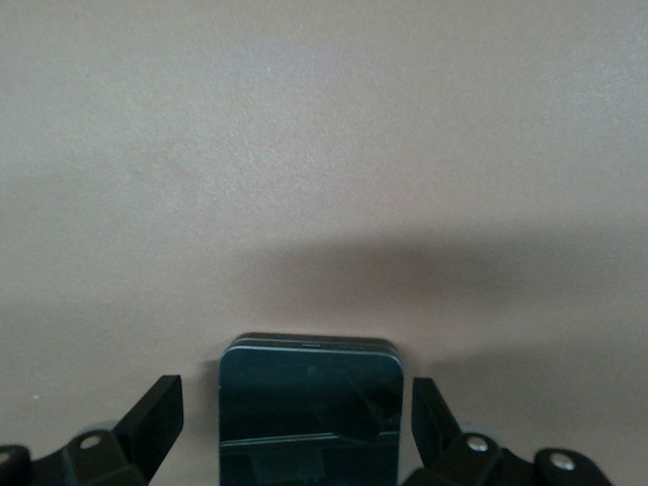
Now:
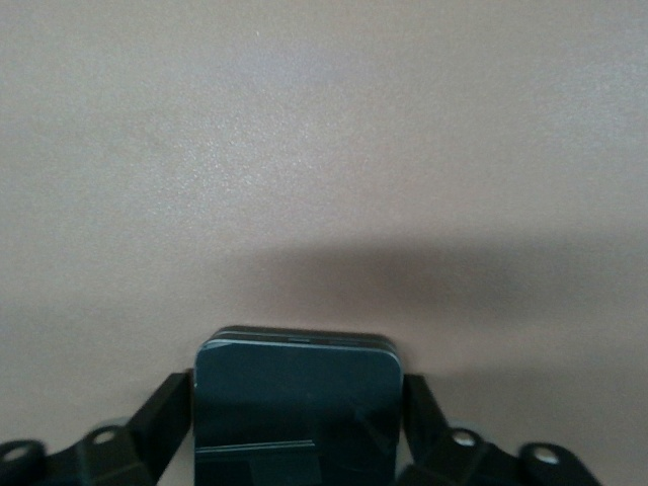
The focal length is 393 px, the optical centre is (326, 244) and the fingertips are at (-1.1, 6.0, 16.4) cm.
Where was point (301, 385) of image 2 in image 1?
[313, 381]
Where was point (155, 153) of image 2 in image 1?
[177, 178]
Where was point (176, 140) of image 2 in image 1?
[196, 166]
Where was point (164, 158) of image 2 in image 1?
[185, 182]
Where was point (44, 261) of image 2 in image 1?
[78, 277]
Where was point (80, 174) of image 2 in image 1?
[109, 198]
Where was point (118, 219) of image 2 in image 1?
[145, 239]
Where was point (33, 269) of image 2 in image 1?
[69, 285]
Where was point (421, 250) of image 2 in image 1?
[421, 249]
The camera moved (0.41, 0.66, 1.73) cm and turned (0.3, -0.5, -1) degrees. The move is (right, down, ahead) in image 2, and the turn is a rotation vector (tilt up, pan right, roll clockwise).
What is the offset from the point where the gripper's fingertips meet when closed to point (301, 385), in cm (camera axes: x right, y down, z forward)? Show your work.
Match in image 1: (313, 381)
Lens distortion: small
Corrected for the turn = (313, 381) rotated by (-0.3, 0.5, 1) degrees = (314, 383)
Parallax in x = 314 - 301 = 13 px
Pixels from centre = 314 - 326 = -12 px
Depth = (focal length * move right - pixels from centre * move ahead) / parallax = (393 * 0.41 - (-12) * 1.73) / 13 = (161.13 - (-20.76)) / 13 = 181.89 / 13 = 14.0 cm
Right of the camera = (x - centre x) * depth / focal length = (301 - 326) * 14.0 / 393 = -0.9 cm
Down from the camera = (y - centre y) * depth / focal length = (385 - 244) * 14.0 / 393 = 5.0 cm
From the fingertips = (right, down, depth) - fingertips = (-0.9, 5.0, 14.0) - (-1.1, 6.0, 16.4) = (0.2, -1.0, -2.4) cm
Between the fingers? maybe
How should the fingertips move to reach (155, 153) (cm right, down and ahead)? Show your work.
Match in image 1: (177, 178)
Lens distortion: small
Corrected for the turn = (177, 178) rotated by (-0.3, 0.5, 1) degrees = (182, 178)
Parallax in x = 182 - 155 = 27 px
Pixels from centre = 182 - 326 = -144 px
Depth = (focal length * move right - pixels from centre * move ahead) / parallax = (393 * 0.41 - (-144) * 1.73) / 27 = (161.13 - (-249.12)) / 27 = 410.25 / 27 = 15.2 cm
Right of the camera = (x - centre x) * depth / focal length = (155 - 326) * 15.2 / 393 = -6.6 cm
Down from the camera = (y - centre y) * depth / focal length = (153 - 244) * 15.2 / 393 = -3.5 cm
From the fingertips = (right, down, depth) - fingertips = (-6.6, -3.5, 15.2) - (-1.1, 6.0, 16.4) = (-5.5, -9.5, -1.2) cm
Between the fingers? no
